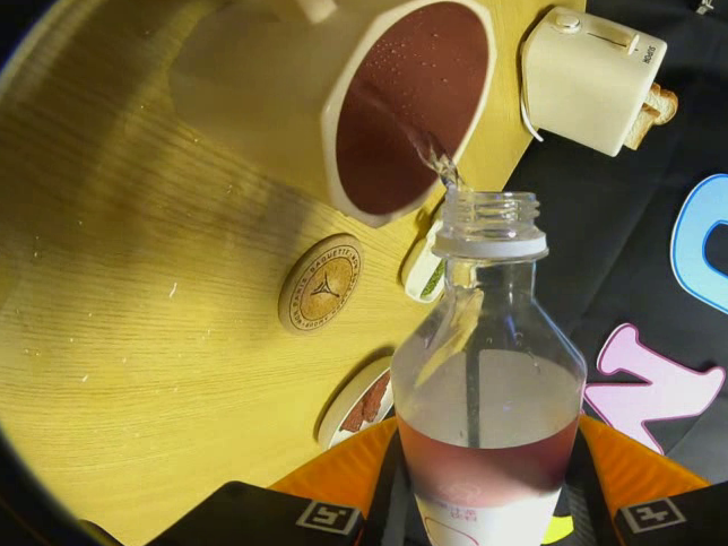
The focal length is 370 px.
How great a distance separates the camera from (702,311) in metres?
0.458

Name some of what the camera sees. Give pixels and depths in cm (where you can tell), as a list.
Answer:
- juice bottle (487, 384): 8.7 cm
- desk (101, 317)
- white cup (349, 102)

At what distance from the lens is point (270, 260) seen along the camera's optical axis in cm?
22.5

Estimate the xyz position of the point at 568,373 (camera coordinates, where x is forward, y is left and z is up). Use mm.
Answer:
(85, -53, -32)

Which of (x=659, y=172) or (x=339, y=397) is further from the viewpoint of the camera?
(x=659, y=172)

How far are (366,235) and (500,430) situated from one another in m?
0.239

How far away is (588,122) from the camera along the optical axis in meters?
0.369

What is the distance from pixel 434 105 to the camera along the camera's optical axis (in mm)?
124

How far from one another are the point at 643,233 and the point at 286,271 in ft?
1.991

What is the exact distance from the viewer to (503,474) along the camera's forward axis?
0.283 feet

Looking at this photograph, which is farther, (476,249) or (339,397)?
(339,397)

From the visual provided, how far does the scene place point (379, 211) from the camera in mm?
105

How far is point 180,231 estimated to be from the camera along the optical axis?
159 millimetres

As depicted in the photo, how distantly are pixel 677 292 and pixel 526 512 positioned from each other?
0.634m

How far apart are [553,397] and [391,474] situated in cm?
5.6

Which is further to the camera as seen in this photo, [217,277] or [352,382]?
[352,382]

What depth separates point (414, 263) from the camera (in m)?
0.378

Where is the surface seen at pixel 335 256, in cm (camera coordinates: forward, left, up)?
(27.2, 2.2, 1.4)
